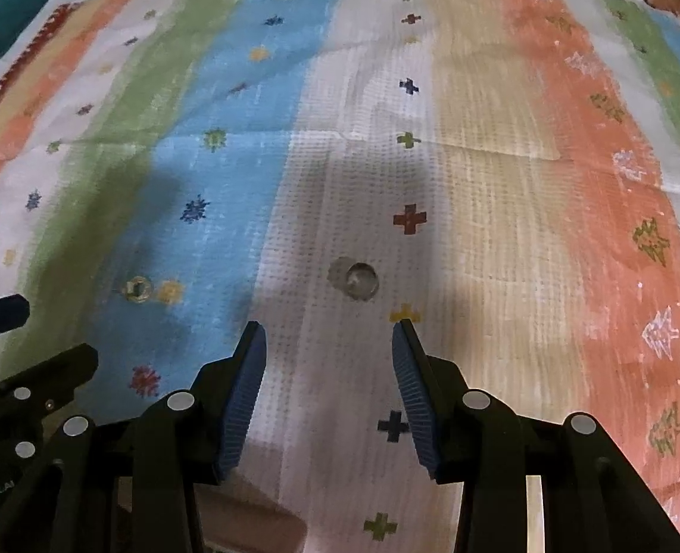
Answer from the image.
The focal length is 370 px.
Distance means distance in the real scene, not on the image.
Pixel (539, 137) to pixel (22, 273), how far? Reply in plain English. The real-world distance between pixel (539, 137) and pixel (22, 273) is approximately 42.2 centimetres.
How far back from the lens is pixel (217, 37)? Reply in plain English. Along the camera's viewing axis, pixel (217, 37) is 30.3 centimetres out.
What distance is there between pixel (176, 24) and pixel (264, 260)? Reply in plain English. Pixel (264, 260) lies at a distance from pixel (176, 24) of about 33.9 centimetres.
